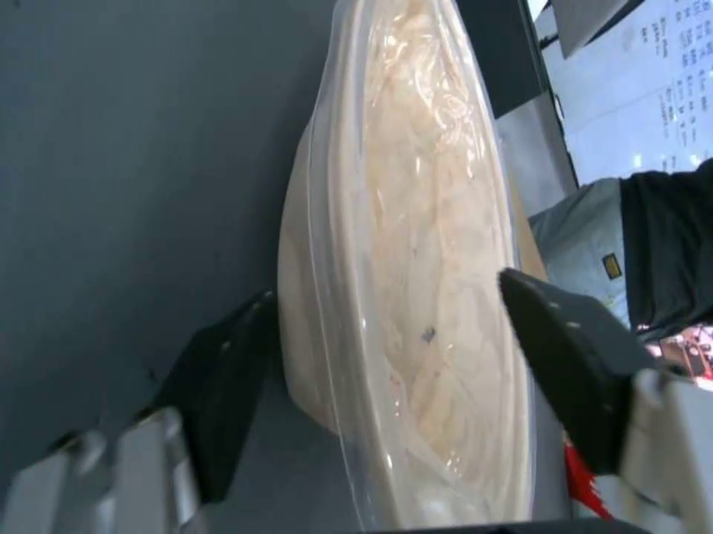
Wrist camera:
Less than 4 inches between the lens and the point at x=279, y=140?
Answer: no
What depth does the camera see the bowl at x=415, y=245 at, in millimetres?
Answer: 177
